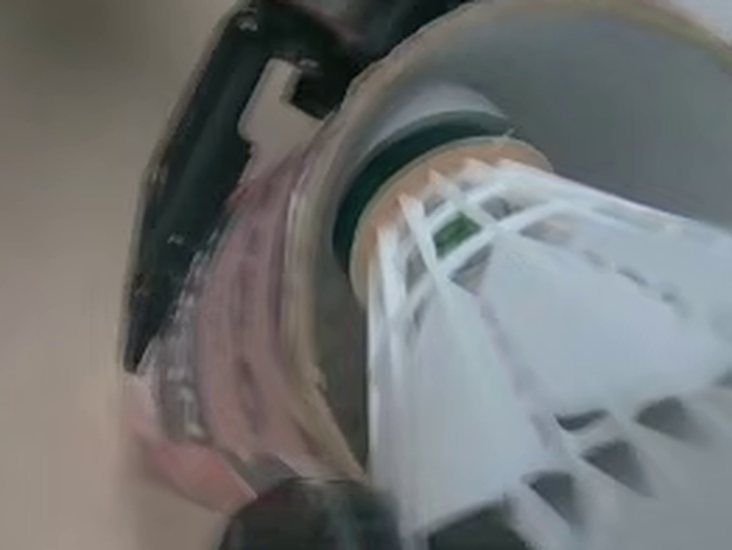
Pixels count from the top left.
distance camera the spot at pixel column 498, row 40 Answer: 13.0 cm
What is the depth value of the spot at pixel column 671, row 272? Answer: 10.7 cm
Between the spot at pixel column 571, row 280 and the spot at pixel column 646, row 227, what's the distance? Answer: 0.9 cm
